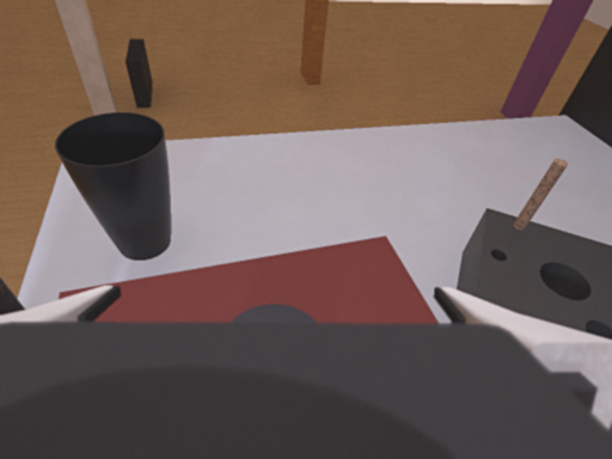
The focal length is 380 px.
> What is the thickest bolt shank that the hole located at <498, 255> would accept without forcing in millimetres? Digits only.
12
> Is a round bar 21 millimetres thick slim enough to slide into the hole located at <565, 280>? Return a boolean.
true
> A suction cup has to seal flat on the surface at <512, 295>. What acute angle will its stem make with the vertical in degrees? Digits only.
0
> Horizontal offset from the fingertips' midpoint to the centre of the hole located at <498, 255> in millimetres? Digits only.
199
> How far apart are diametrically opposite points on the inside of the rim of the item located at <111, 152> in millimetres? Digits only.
69
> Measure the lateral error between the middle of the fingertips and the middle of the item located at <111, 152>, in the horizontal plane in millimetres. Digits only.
203
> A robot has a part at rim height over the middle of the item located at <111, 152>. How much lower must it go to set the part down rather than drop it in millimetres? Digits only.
107
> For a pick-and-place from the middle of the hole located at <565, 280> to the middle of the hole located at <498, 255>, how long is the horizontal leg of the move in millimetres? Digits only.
47
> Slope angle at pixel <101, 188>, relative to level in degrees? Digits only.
85
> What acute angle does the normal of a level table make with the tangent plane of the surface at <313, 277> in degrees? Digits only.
90
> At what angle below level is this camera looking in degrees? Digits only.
45
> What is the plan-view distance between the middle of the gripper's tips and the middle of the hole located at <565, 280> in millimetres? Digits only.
225
